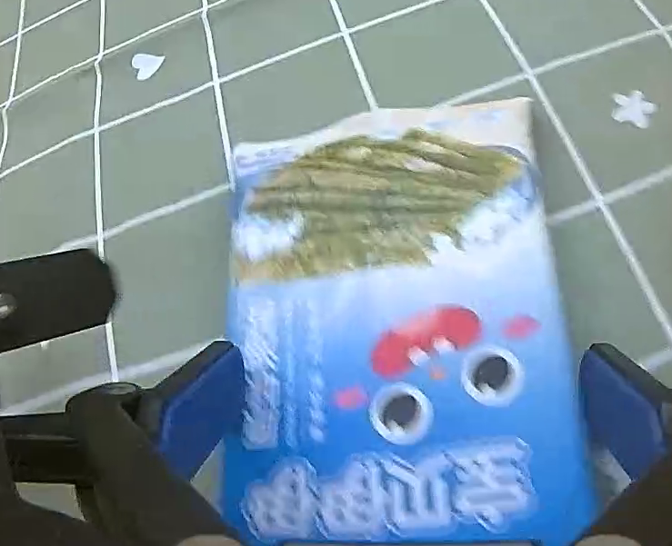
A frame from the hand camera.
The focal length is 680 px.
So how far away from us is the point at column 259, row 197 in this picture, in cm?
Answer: 16.9 cm
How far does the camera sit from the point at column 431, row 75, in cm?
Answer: 21.4 cm
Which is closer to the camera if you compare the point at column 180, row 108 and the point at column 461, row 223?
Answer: the point at column 461, row 223
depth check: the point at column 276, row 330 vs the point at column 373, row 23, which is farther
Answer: the point at column 373, row 23
